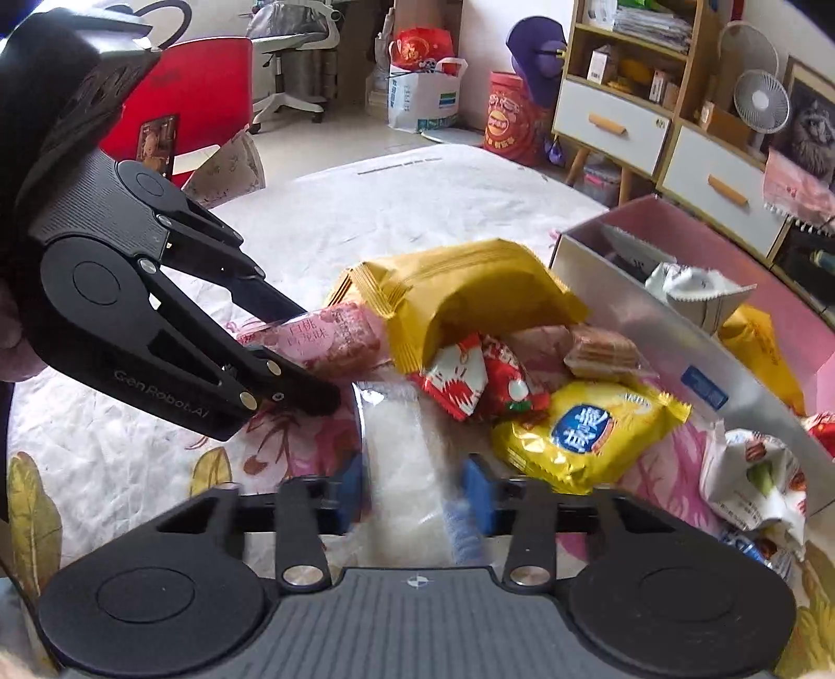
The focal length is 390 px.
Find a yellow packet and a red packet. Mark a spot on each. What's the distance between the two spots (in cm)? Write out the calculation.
Yellow packet: pixel (598, 428), depth ≈ 15.5 cm
Red packet: pixel (456, 378), depth ≈ 16.9 cm
Difference across the image ≈ 6.5 cm
Depth difference = 16.9 − 15.5 = 1.4 cm
Straight-line distance = √(difference across the image² + depth difference²) = √(6.5² + 1.4²) = 6.6 cm
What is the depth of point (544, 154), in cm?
125.2
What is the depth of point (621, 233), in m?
0.24
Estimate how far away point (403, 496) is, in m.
0.13
